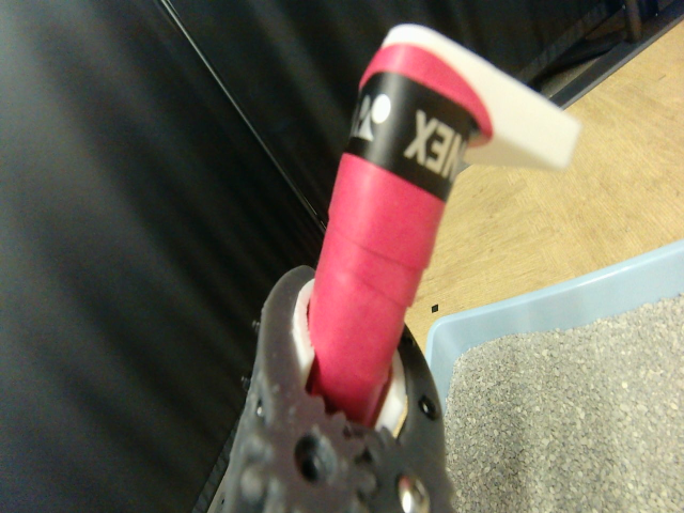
Question: Estimate depth: the point at (22, 49). Give it in cm. Just the number.
Answer: 38.2

Question: Camera-to-point at (36, 198) range in cm? Just the number.
Answer: 39.1

Question: Give the depth of the point at (33, 86) relative to the camera. Give it in cm. Just the number.
Answer: 38.8

